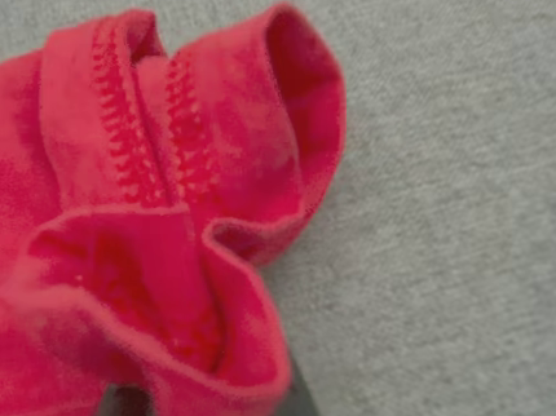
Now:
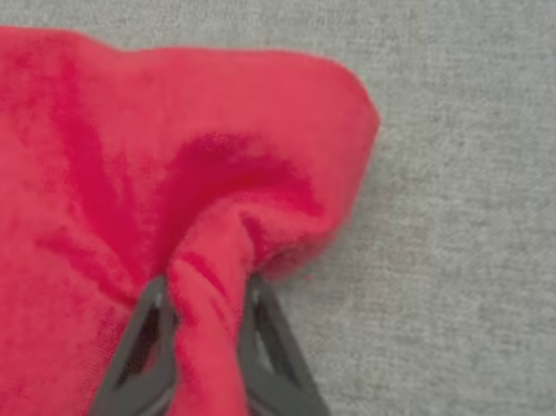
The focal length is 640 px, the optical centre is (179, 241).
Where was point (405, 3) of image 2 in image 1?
out of view
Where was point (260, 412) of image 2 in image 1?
moved
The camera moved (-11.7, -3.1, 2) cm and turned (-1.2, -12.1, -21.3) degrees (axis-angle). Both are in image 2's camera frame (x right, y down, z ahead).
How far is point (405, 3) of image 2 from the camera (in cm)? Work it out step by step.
Match in image 1: out of view, so can't triangulate
Estimated depth: about 16.8 cm
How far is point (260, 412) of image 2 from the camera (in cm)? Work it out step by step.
Match in image 1: it moved, so can't triangulate
Estimated depth: about 7.5 cm
